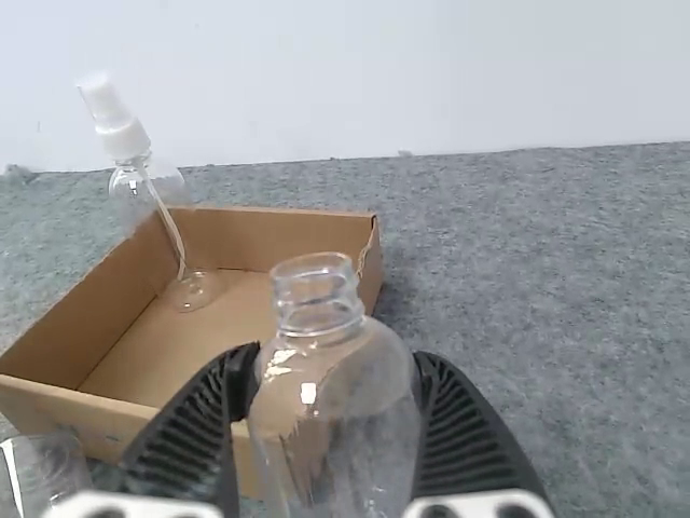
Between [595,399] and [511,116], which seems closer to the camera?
[595,399]

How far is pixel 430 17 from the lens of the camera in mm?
393

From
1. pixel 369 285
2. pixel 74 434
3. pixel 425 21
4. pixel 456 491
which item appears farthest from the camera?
pixel 425 21

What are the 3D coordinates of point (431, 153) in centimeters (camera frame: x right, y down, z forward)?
(7.3, -10.1, 46.5)

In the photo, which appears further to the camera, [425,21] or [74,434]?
[425,21]

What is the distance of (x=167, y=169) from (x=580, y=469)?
260mm

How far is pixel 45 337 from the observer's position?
0.839 ft

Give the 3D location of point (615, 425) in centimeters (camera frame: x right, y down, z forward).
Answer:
(12.1, 7.7, 22.8)

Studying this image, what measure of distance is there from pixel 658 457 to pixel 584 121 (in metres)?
0.310

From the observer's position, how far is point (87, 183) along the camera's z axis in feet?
1.624

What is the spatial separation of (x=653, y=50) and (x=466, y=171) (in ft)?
0.566

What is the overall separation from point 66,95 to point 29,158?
98 millimetres

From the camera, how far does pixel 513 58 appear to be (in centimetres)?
40.6

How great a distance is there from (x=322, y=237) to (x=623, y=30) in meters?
0.296

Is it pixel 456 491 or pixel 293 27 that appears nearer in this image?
pixel 456 491

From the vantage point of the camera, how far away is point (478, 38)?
0.399 meters

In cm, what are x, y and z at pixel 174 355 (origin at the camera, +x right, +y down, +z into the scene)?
(-10.8, 5.7, 29.1)

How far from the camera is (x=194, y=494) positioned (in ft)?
0.253

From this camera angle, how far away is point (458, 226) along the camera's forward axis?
36.7 cm

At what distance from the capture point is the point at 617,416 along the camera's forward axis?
0.759 ft

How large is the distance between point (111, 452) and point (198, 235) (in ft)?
0.485

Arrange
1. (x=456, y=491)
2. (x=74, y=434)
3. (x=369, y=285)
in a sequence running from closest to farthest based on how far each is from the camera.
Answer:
(x=456, y=491), (x=74, y=434), (x=369, y=285)

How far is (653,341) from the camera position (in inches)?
10.35
